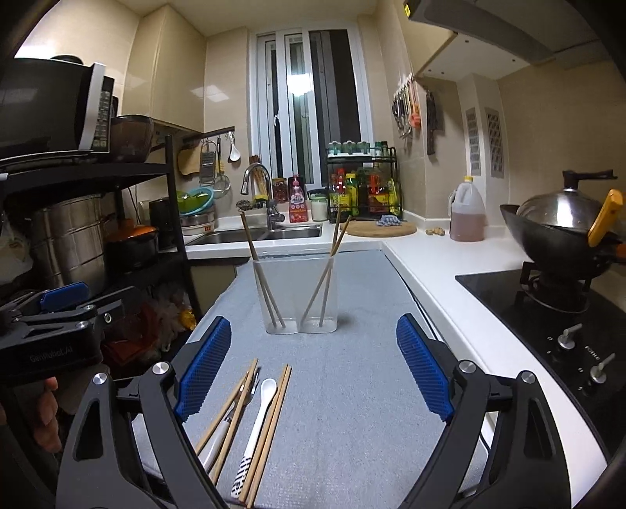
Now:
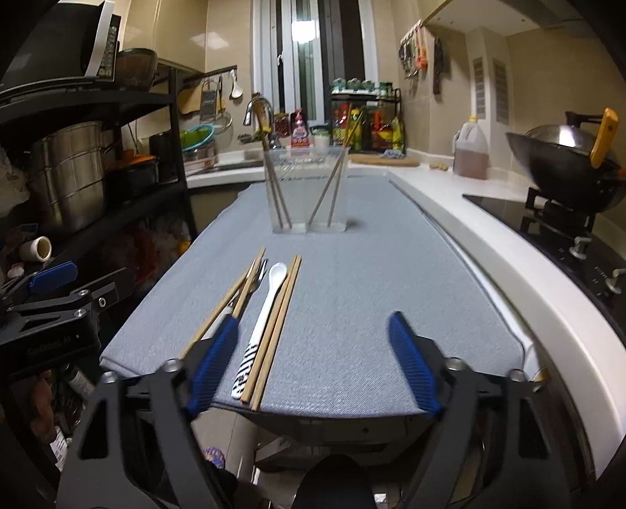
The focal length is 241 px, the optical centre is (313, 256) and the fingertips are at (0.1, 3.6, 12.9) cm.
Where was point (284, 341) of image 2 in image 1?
[273, 455]
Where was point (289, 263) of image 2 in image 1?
[280, 375]
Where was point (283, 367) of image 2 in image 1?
[271, 476]
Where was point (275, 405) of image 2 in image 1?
[265, 504]
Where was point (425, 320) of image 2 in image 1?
[399, 435]
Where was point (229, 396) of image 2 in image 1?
[229, 496]
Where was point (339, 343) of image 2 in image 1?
[319, 459]
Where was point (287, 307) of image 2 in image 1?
[276, 423]
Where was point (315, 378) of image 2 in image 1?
[297, 487]
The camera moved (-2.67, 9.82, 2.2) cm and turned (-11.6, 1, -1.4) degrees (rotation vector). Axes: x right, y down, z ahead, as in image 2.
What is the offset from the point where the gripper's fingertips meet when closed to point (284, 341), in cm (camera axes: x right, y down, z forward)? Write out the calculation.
Match in image 1: (273, 455)
Lens distortion: too large to triangulate
Depth by eye ~ 22.0 cm
Right of the camera ~ -2.7 cm
Down from the camera ~ 8.1 cm
Offset = (right, down, depth) - fingertips = (-2.7, 8.1, 22.0) - (0.1, 3.6, 12.9) = (-2.8, 4.5, 9.1) cm
If I closed now, would that point be between the fingertips? no
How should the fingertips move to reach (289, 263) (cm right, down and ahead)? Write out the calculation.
Match in image 1: (280, 375)
Lens distortion: too large to triangulate
Depth by eye ~ 34.8 cm
Right of the camera = (x - centre x) * depth / focal length = (289 - 313) * 34.8 / 241 = -3.5 cm
Down from the camera = (y - centre y) * depth / focal length = (263 - 256) * 34.8 / 241 = 1.0 cm
Offset = (right, down, depth) - fingertips = (-3.5, 1.0, 34.8) - (0.1, 3.6, 12.9) = (-3.6, -2.6, 21.9) cm
If I closed now, would that point be between the fingertips? no
